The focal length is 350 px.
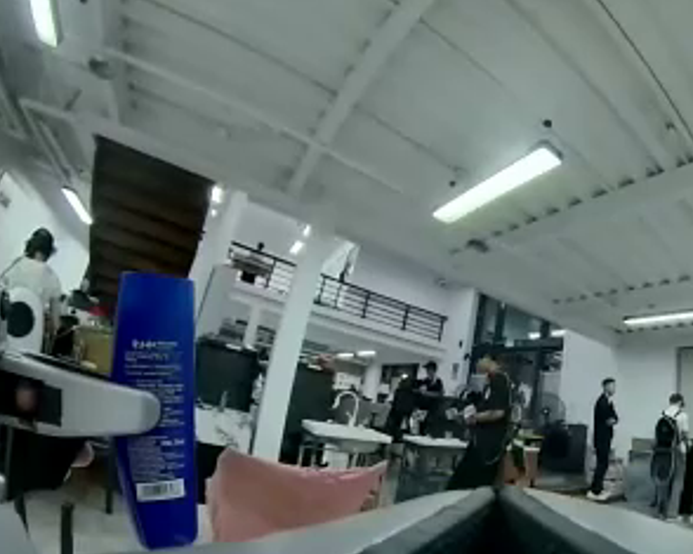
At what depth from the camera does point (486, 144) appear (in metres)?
2.303

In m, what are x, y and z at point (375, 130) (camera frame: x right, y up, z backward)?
(0.169, 1.069, -2.607)

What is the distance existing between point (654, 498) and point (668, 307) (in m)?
2.851

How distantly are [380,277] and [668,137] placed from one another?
501.3cm

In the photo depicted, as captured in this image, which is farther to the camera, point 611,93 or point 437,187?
point 437,187

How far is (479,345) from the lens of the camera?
5314 millimetres

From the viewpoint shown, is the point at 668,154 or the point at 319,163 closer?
the point at 668,154

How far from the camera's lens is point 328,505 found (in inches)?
48.07

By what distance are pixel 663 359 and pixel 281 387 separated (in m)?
4.900

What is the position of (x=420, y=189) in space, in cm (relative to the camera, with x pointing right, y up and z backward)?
(62.1, 78.1, -311.9)

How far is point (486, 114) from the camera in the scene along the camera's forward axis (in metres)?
2.056

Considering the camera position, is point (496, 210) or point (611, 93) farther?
point (496, 210)

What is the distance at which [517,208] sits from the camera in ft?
9.358

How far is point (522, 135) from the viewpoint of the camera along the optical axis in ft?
6.846

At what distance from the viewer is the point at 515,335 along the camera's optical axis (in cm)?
520.5

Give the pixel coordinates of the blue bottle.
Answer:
(159,345)

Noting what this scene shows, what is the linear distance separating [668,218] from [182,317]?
324.7cm

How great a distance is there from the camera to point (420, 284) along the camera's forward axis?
20.192ft
